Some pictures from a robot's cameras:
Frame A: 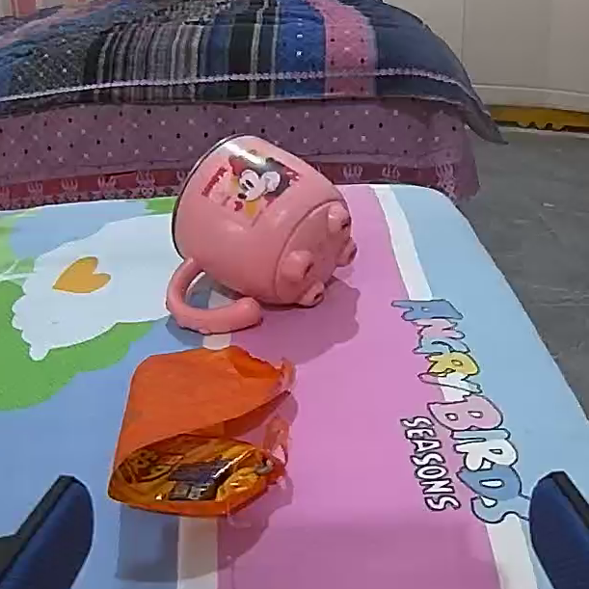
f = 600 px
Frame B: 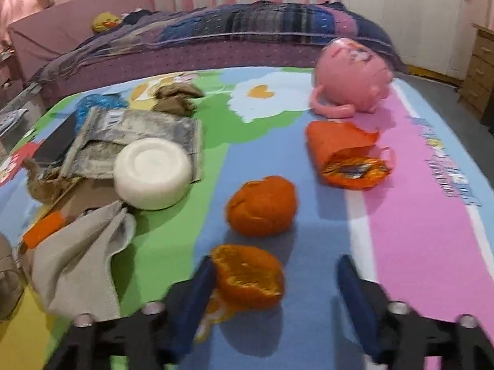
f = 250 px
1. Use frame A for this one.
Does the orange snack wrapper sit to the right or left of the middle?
Left
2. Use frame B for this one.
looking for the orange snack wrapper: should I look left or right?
Right
